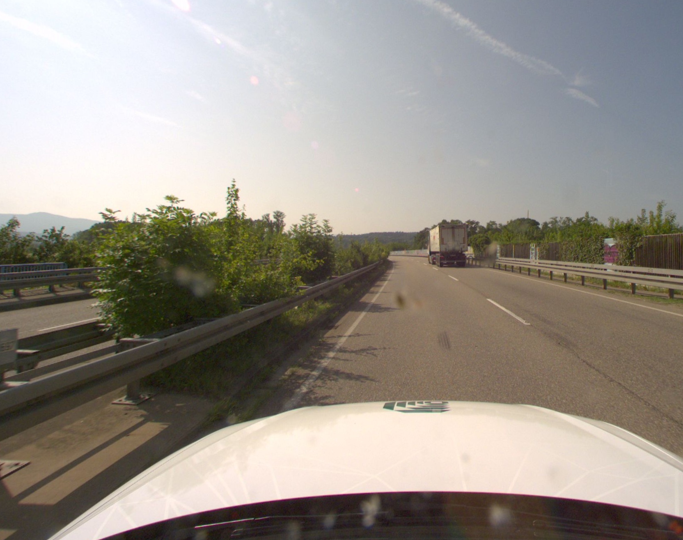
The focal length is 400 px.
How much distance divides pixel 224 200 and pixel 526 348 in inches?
217

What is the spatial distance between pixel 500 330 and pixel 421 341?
5.64 feet

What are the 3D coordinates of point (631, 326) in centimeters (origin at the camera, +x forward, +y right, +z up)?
(691, 557, -109)

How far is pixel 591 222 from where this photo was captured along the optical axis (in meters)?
24.3

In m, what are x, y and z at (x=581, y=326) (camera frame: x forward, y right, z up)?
(7.13, 4.67, -1.11)

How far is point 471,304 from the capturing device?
10.9m

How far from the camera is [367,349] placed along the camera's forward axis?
6469 millimetres

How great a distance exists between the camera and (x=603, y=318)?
7774 millimetres

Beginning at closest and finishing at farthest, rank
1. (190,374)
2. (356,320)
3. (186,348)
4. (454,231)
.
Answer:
(186,348), (190,374), (356,320), (454,231)

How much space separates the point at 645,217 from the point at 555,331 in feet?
56.1

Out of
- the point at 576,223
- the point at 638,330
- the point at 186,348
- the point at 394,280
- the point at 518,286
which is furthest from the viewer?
the point at 576,223

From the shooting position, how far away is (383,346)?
661cm

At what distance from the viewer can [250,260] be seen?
7.23 m

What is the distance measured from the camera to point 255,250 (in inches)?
295

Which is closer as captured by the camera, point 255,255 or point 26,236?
point 255,255

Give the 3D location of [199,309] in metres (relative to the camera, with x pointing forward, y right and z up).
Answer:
(5.74, -1.83, -0.50)

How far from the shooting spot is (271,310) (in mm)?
7291

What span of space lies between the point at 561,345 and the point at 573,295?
23.1 ft

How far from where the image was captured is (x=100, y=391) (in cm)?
355

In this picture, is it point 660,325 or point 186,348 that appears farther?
point 660,325

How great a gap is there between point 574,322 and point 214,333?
21.5 ft

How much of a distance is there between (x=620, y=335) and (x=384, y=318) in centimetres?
494

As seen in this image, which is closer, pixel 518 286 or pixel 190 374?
pixel 190 374
